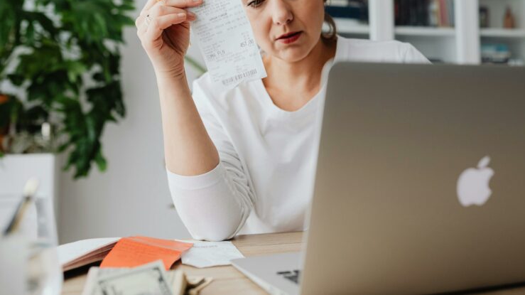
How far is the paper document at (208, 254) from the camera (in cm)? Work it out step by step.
Endpoints: (181, 257), (243, 256)
Real size ≈ 9.7 cm
Size in the image = sqrt((243 - 181)^2 + (257 - 256)^2) = 62 px
Focal length ≈ 570 px
Distance from the camera = focal length * real size / size in the image = 570 * 9.7 / 62 = 89.2 cm
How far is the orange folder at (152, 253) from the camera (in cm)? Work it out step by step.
Endpoints: (100, 266), (192, 243)
Real size ≈ 14.0 cm
Size in the image = sqrt((192 - 100)^2 + (266 - 243)^2) = 95 px
Distance from the camera = focal length * real size / size in the image = 570 * 14.0 / 95 = 84.0 cm
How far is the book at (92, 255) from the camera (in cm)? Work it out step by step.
Endpoints: (58, 253), (120, 238)
Real size ≈ 9.3 cm
Size in the image = sqrt((120 - 58)^2 + (253 - 238)^2) = 64 px
Distance from the camera = focal length * real size / size in the image = 570 * 9.3 / 64 = 82.8 cm
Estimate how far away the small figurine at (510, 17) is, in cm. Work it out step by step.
Endpoints: (509, 6), (509, 29)
Real size ≈ 12.2 cm
Size in the image = 29 - 6 = 23 px
Distance from the camera = focal length * real size / size in the image = 570 * 12.2 / 23 = 302.3 cm
